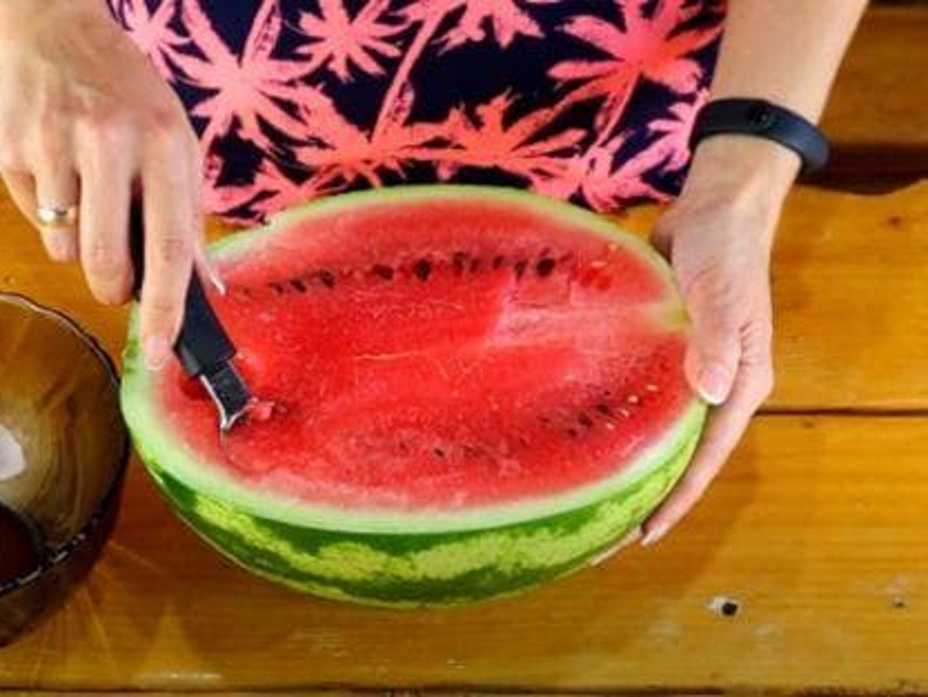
Prompt: What's the distance from my viewpoint to the watermelon half, in mm?
Response: 1115 millimeters

Prompt: The watermelon half width, in mm?
Response: 196 millimeters

